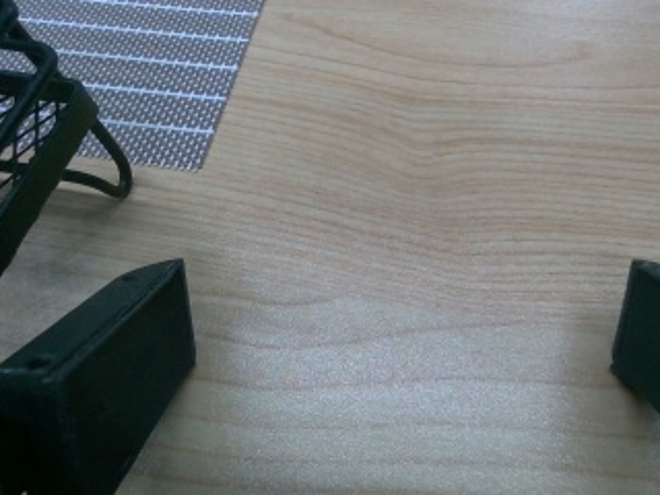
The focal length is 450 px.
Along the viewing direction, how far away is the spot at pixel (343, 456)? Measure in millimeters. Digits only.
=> 88
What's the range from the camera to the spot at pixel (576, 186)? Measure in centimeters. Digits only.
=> 11.3
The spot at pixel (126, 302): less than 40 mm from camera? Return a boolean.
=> false
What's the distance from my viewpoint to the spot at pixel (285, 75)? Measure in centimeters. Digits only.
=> 13.6
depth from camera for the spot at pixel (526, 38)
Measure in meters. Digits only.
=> 0.139
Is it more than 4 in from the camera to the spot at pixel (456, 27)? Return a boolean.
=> true
